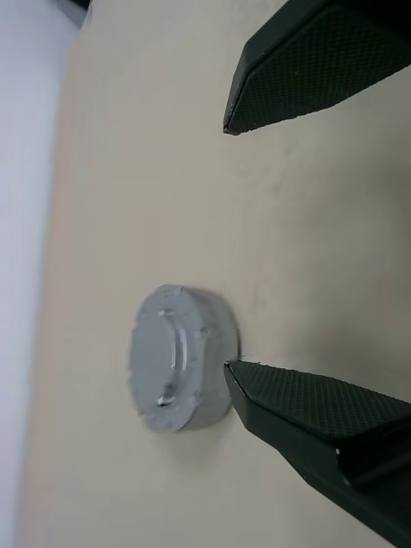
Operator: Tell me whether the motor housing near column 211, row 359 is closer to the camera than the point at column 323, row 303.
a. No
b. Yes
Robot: a
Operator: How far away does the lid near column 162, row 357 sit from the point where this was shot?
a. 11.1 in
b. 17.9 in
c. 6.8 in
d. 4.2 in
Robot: c
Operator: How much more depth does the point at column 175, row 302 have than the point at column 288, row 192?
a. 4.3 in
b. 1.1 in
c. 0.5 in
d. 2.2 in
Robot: b
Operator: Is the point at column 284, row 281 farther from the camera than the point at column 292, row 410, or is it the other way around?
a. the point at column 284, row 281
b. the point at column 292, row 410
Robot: a
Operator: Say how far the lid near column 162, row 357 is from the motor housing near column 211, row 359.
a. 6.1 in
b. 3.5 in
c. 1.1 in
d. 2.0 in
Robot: c
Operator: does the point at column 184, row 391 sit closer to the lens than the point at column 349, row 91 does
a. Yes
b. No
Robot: b
